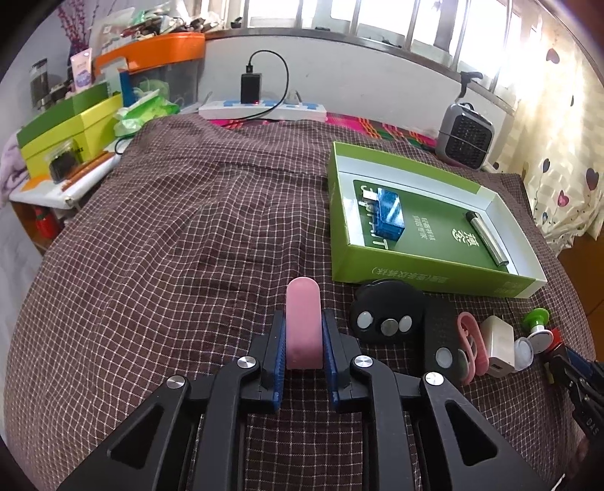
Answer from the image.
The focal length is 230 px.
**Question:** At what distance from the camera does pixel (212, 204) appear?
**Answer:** 0.179 m

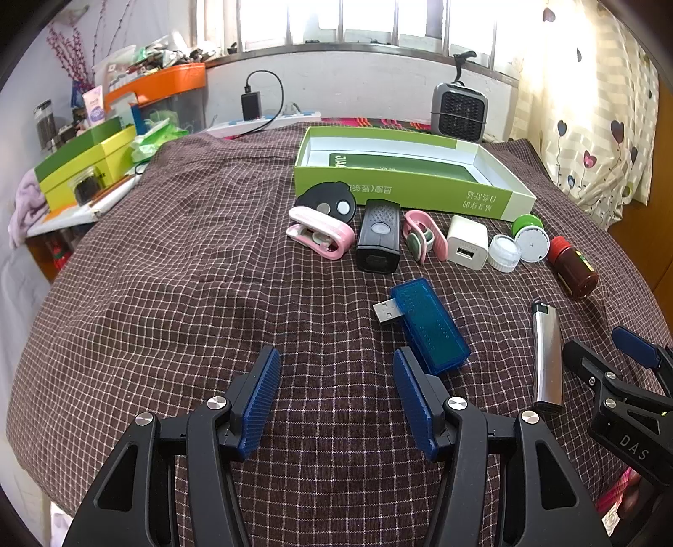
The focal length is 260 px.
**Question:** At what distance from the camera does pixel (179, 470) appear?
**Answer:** 0.080 m

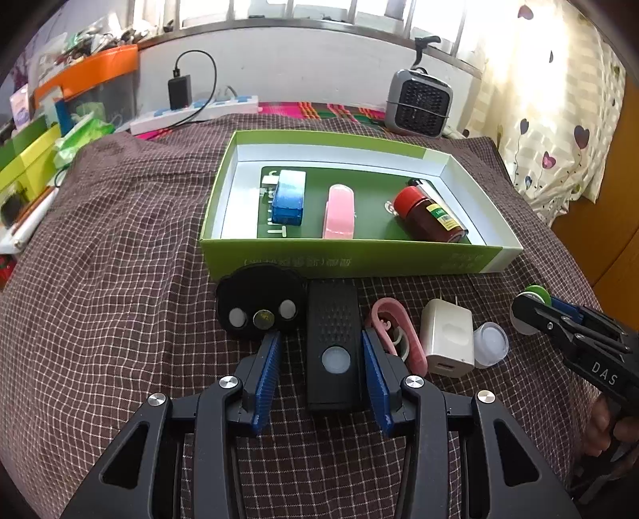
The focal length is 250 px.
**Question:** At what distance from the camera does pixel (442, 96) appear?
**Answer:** 0.310 m

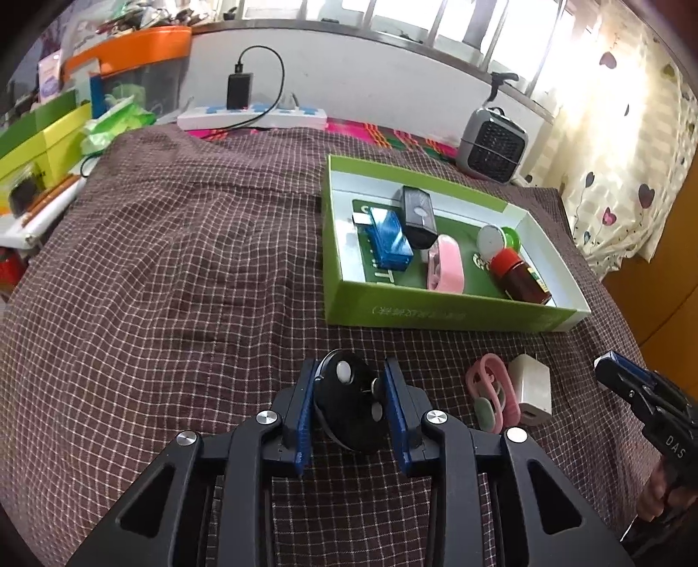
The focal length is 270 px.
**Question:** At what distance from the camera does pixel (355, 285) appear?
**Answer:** 0.118 m

